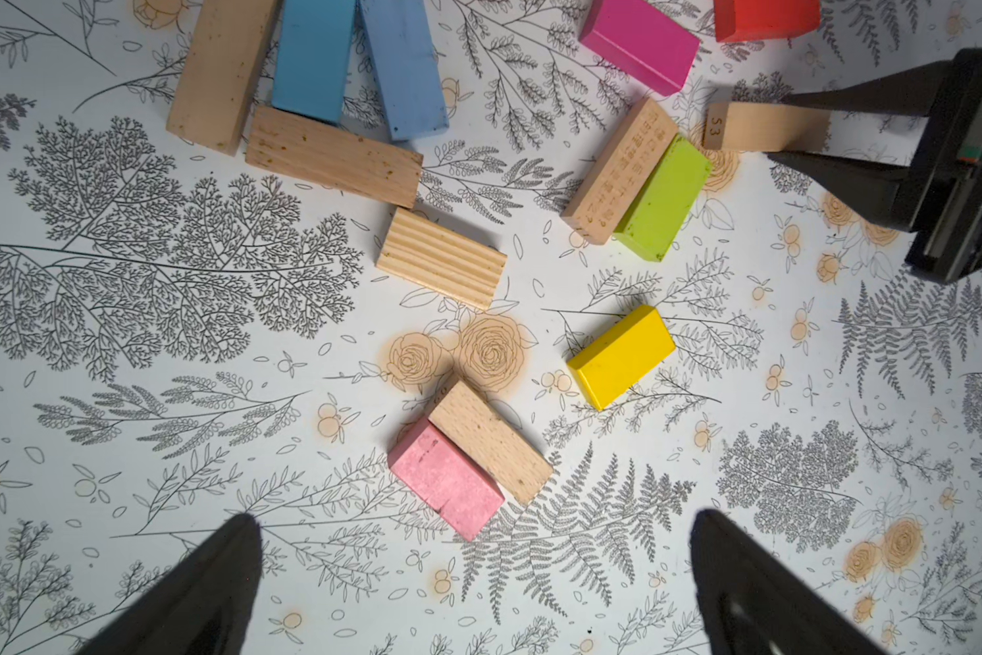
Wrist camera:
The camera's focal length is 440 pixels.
For a 3 in opening, is the green block near 654,218 narrow enough? Reply YES or NO.
Answer: YES
Tell me which of the yellow block near 615,363 and the blue block near 395,17 sits nearer to the lens.
Answer: the blue block
The yellow block near 615,363 — real length? A rough figure will do.
Answer: around 2 in
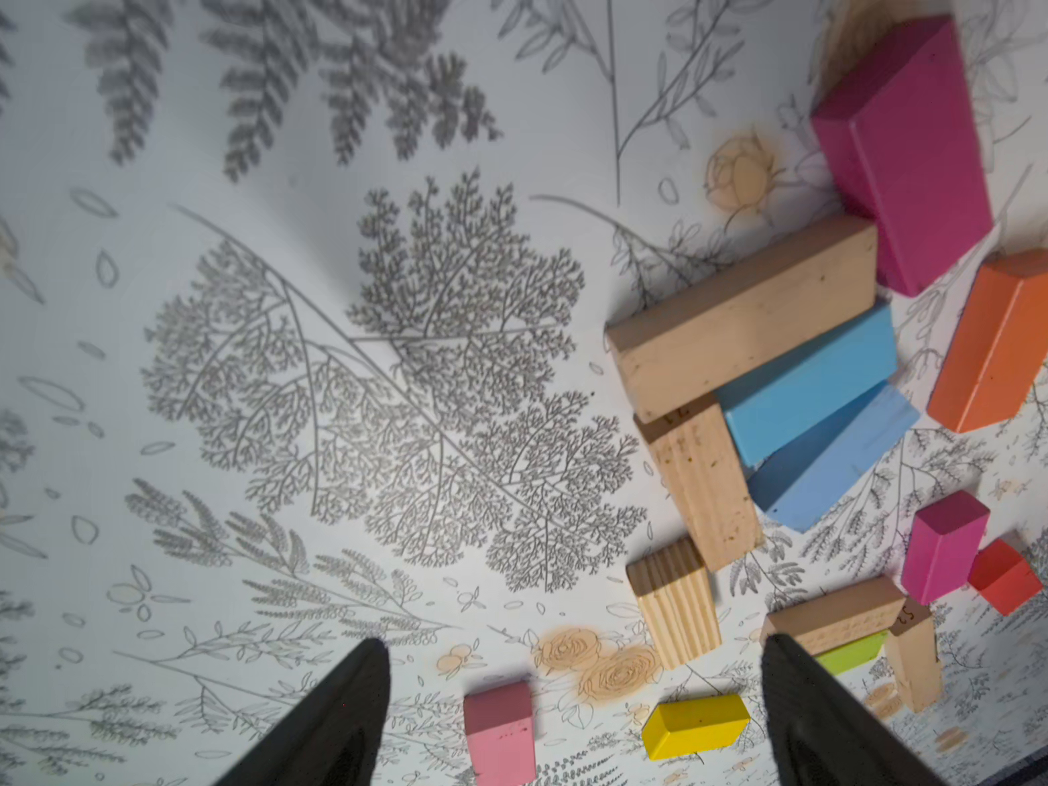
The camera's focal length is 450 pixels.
Tell me which of the pink block near 896,119 and the yellow block near 699,725 sits nearer to the lens.
Answer: the pink block
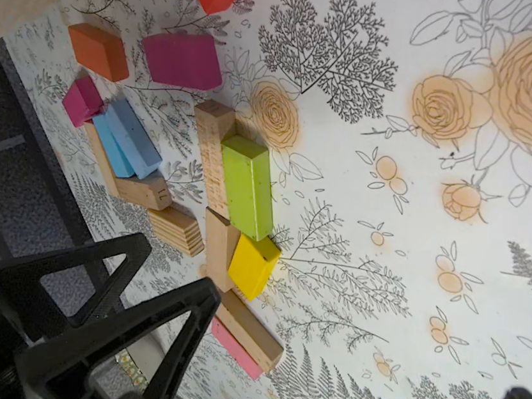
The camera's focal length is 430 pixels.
Tell me which of the green block near 247,160 and the magenta block near 80,101 sits nearer to the lens.
Answer: the green block
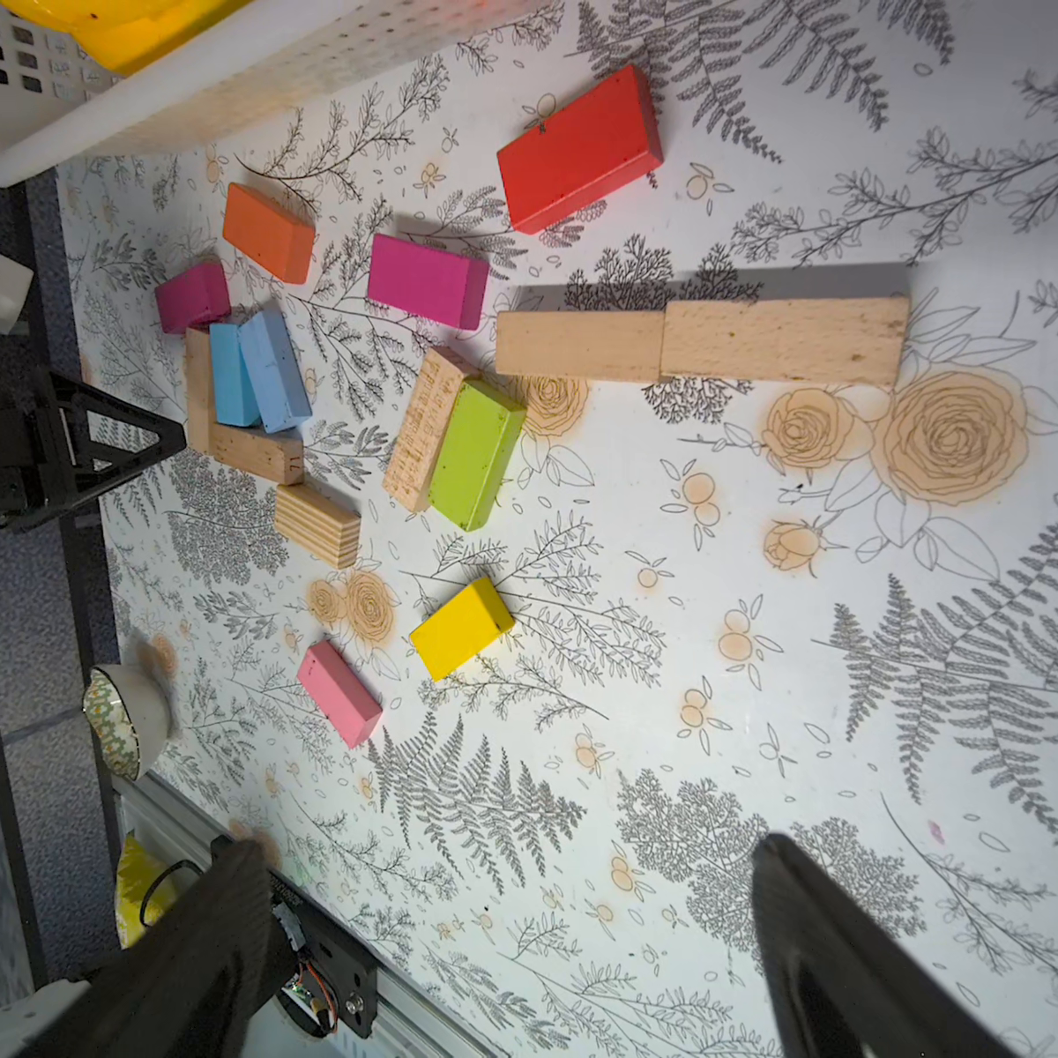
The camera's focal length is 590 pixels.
Tell me which of the tan wood block near 421,431 and the red block near 592,148 sits nearer to the lens.
Answer: the red block
